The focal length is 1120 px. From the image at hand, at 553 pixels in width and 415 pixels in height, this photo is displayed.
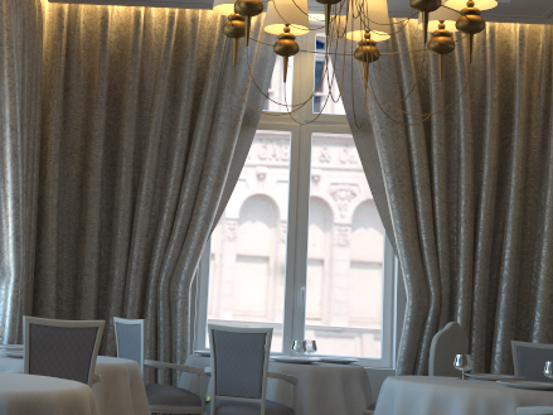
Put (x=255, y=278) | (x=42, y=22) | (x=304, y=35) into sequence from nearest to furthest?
(x=42, y=22)
(x=304, y=35)
(x=255, y=278)

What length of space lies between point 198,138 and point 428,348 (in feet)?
9.27

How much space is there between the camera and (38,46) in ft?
33.8

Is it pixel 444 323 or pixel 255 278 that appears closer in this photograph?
pixel 444 323

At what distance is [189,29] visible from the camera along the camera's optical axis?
1069 cm

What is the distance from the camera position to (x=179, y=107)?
1057cm

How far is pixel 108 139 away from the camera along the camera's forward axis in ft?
35.2

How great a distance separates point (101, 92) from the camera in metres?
10.5

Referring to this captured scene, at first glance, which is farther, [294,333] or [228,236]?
[228,236]

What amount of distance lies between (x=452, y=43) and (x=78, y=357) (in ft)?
8.95

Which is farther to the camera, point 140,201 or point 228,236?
point 228,236

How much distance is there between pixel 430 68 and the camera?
35.2 feet

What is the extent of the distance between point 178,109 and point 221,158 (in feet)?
2.13

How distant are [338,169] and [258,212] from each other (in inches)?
55.2

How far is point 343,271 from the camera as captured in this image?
57.0 ft

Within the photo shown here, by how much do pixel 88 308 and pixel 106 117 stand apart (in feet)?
6.07

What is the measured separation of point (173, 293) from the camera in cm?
1029

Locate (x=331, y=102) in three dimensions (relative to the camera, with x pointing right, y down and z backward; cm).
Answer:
(87, -165, -1762)

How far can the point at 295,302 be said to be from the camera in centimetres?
1089

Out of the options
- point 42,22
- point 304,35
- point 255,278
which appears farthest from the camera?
point 255,278

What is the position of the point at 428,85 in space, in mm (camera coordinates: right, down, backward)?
(1467, -1185, -10893)

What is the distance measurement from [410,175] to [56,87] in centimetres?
344

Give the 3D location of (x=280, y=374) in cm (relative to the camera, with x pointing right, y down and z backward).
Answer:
(2, 117, -810)
